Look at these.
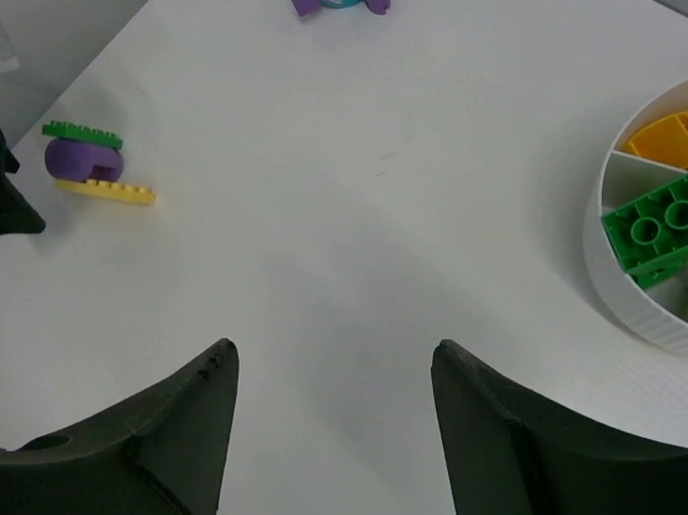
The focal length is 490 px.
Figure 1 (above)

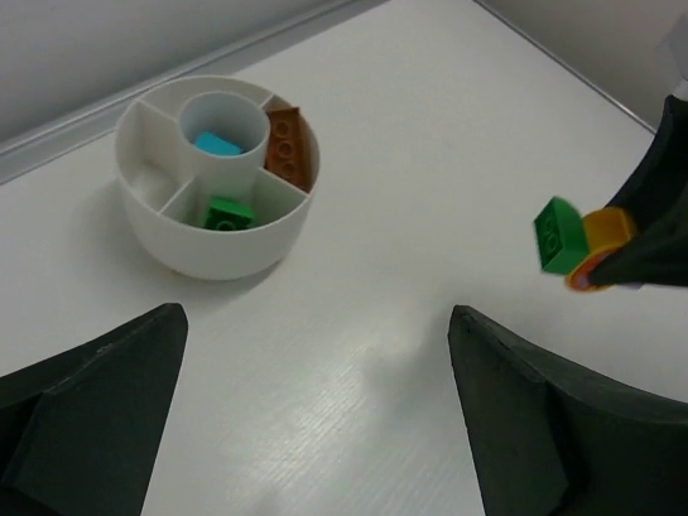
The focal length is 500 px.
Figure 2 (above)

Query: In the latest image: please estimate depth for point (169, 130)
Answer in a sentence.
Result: The camera is 36.3 centimeters from point (169, 130).
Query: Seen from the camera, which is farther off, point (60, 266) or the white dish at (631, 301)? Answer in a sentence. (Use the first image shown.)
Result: That would be point (60, 266).
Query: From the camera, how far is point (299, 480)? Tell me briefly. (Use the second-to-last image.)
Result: 34.7 centimeters or so.
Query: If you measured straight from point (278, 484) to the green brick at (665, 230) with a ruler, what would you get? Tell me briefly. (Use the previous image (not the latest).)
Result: About 29.4 centimeters apart.
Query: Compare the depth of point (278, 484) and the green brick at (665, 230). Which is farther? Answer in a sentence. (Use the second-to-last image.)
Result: Point (278, 484) is further.
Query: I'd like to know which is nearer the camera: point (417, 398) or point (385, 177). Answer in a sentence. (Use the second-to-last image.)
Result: Point (417, 398) sits closer.
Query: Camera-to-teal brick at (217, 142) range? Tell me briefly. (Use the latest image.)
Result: Looks like 35.8 centimeters.
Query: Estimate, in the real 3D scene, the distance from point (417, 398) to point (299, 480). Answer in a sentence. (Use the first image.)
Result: That's roughly 10.4 centimeters.
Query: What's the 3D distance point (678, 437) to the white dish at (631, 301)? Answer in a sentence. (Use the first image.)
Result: My estimate is 10.7 centimeters.
